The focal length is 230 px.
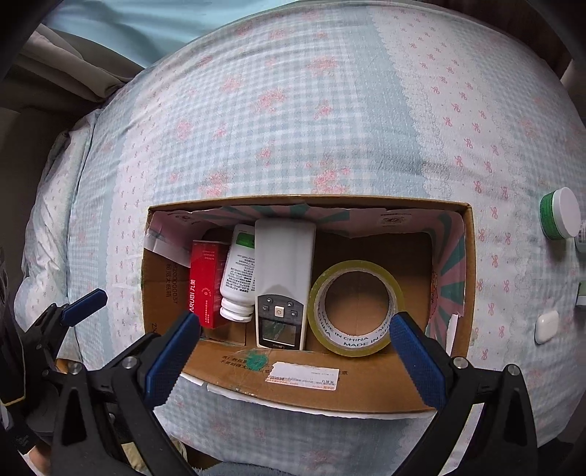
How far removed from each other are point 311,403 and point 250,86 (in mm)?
429

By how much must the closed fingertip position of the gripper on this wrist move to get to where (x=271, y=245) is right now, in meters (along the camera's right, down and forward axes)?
(-0.021, -0.040, 0.080)

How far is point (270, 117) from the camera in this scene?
11.05 inches

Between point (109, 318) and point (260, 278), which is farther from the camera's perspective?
point (109, 318)

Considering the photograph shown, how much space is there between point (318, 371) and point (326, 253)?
4.92 inches

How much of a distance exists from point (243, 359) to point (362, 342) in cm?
12.9

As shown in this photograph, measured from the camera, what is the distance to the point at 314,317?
0.209 meters

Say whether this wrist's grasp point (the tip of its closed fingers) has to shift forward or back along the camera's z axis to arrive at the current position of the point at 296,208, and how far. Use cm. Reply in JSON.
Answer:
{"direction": "forward", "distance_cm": 4.8}

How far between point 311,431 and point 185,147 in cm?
48.2

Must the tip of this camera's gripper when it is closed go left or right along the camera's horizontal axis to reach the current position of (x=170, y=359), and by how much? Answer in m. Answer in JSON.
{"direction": "left", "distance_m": 0.051}

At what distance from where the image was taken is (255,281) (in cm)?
22.2

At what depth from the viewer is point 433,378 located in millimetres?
62

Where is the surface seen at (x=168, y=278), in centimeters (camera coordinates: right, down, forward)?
(-15.0, 3.5, 24.1)

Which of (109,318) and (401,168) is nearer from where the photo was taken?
(401,168)

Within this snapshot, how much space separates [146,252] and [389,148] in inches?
12.15

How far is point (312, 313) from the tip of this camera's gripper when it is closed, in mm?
86

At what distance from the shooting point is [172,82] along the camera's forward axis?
1.187 ft

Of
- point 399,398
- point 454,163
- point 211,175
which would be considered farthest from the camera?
point 211,175

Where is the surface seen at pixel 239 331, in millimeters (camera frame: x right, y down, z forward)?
(-68, 105, 269)

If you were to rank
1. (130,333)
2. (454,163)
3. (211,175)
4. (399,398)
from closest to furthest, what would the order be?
(399,398) < (454,163) < (211,175) < (130,333)

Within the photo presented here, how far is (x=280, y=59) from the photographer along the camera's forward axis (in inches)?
11.20

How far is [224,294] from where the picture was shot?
233mm

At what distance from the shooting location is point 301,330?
0.223m

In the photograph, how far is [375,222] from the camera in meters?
0.188

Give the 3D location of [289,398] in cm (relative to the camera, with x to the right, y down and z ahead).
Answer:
(-0.3, 12.5, 15.8)

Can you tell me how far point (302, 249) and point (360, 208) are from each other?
0.068 metres
